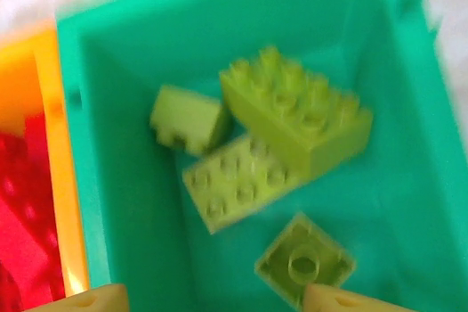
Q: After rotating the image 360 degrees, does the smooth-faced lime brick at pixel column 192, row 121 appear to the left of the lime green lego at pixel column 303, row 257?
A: yes
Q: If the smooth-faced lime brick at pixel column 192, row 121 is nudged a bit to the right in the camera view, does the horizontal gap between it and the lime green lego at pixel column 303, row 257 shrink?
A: yes
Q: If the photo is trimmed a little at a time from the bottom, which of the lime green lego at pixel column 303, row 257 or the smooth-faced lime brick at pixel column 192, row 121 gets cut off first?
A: the lime green lego
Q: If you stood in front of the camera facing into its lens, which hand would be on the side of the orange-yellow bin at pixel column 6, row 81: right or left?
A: right
